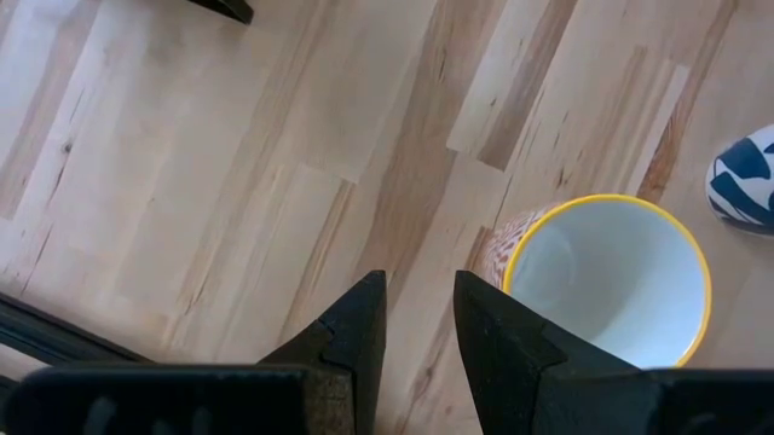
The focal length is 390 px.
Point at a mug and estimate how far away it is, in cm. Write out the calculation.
Position in the image: (740, 181)
Endpoints: (740, 140), (740, 228)
Size in pixels = 228 - 140 = 88 px
Actual size ≈ 5.6 cm
Depth = focal length × actual size / size in pixels = 390 × 5.6 / 88 = 24.8 cm
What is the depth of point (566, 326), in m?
0.264
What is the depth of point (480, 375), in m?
0.084
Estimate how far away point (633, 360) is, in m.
0.181
